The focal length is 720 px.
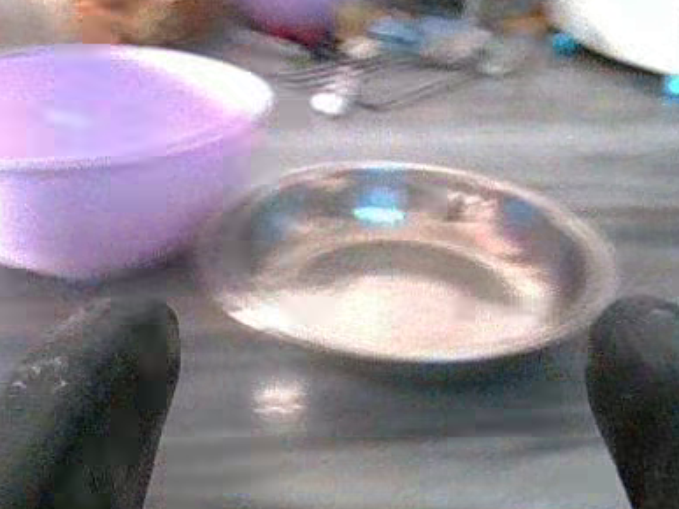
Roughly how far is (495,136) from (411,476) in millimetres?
291

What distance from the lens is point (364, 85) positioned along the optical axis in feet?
1.697

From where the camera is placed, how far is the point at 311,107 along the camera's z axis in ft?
1.550

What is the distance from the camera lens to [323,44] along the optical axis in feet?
1.945

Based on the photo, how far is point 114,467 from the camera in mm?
74

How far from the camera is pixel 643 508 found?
0.269ft

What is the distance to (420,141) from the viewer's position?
43.0cm

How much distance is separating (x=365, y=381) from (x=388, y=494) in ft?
0.143

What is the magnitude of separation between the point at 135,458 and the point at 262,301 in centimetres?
15.6

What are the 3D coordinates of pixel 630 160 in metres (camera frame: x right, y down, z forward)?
(0.169, -0.054, 0.415)

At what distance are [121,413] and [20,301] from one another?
205 mm

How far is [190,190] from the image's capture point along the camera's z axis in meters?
0.248

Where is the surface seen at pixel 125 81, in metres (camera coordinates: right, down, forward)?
(-0.098, -0.079, 0.330)

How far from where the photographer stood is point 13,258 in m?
0.249

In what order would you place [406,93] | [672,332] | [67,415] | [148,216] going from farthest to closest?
[406,93], [148,216], [672,332], [67,415]

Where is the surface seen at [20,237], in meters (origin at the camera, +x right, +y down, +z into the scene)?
(-0.106, -0.005, 0.237)

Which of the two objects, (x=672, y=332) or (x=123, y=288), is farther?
(x=123, y=288)

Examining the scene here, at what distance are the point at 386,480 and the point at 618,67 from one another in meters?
0.516

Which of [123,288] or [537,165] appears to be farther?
[537,165]

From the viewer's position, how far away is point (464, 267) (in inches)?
10.94

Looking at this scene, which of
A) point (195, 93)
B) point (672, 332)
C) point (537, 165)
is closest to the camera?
point (672, 332)

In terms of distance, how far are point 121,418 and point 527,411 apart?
16.6 centimetres

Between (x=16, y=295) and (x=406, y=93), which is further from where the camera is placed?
(x=406, y=93)
